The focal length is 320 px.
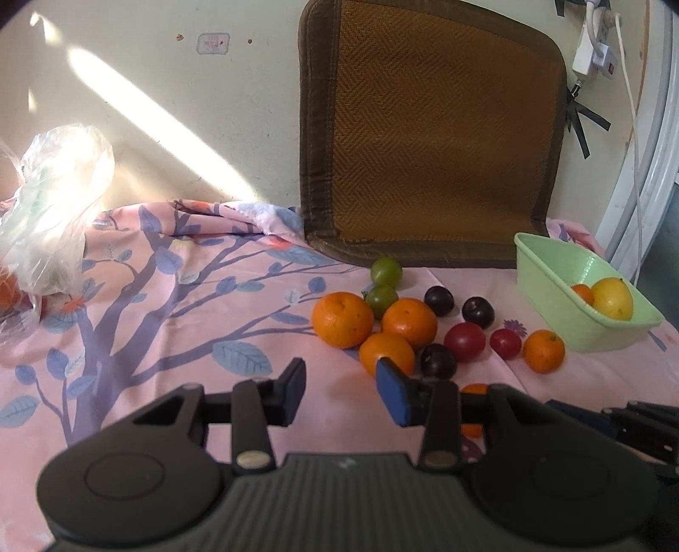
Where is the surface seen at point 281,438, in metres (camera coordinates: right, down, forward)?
(-0.034, 0.078, 0.153)

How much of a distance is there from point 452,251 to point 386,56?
0.786ft

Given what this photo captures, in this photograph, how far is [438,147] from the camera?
13.61 inches

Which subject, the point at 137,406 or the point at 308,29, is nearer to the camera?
the point at 137,406

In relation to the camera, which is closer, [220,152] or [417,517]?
[417,517]

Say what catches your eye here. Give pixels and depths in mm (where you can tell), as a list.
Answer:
- clear plastic bag (51, 212)
- brown woven mat (432, 140): 340 mm

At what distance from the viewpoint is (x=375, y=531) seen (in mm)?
41

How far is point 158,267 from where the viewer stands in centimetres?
25.8

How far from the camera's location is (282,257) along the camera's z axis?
315 mm

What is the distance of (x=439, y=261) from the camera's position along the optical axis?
0.348 metres

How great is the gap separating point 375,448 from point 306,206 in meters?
0.283

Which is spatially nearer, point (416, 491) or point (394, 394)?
point (416, 491)

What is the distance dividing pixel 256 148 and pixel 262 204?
0.065m

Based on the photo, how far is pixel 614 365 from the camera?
23.0cm

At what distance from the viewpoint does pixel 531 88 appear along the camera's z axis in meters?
0.307

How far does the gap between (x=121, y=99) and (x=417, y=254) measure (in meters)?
0.385

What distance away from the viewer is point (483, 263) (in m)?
0.367

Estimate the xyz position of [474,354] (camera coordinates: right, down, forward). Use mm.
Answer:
(92, 45, 212)
